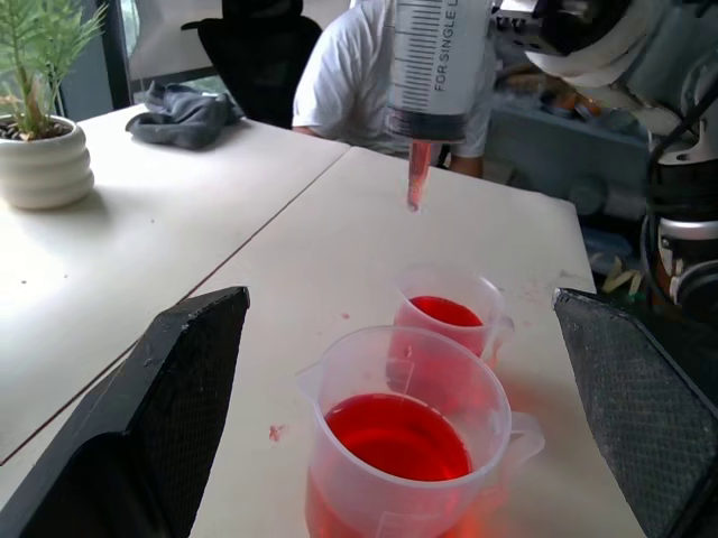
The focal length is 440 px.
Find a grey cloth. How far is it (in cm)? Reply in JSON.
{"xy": [185, 118], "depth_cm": 65.0}
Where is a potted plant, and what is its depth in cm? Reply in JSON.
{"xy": [46, 173], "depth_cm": 43.0}
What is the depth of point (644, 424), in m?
0.069
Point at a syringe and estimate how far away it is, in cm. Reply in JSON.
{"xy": [440, 34], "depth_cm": 20.1}
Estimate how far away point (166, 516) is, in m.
0.064
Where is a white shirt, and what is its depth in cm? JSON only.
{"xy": [342, 92], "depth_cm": 94.2}
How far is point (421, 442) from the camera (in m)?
0.260
